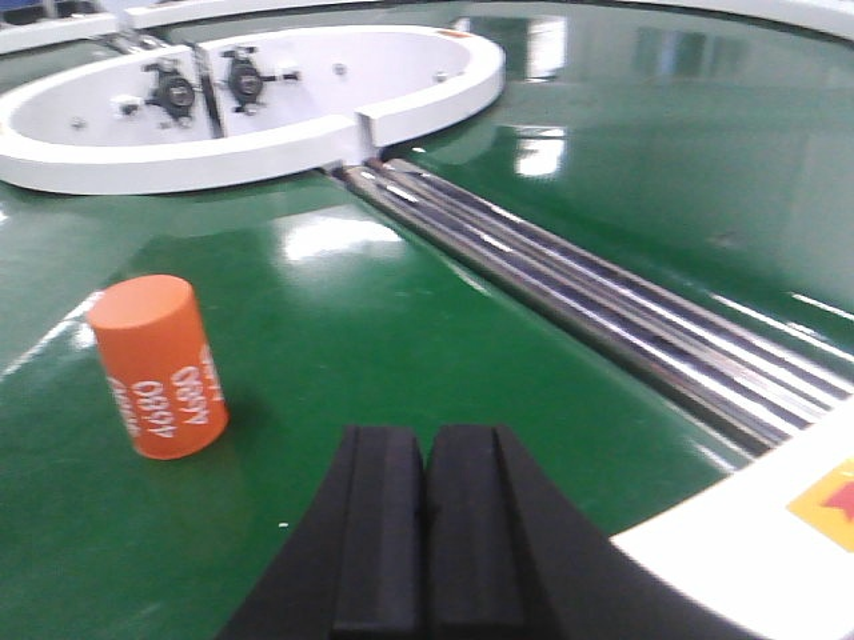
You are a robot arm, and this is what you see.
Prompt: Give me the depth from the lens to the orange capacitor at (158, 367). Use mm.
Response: 293 mm

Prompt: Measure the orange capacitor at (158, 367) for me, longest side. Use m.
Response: 0.089 m

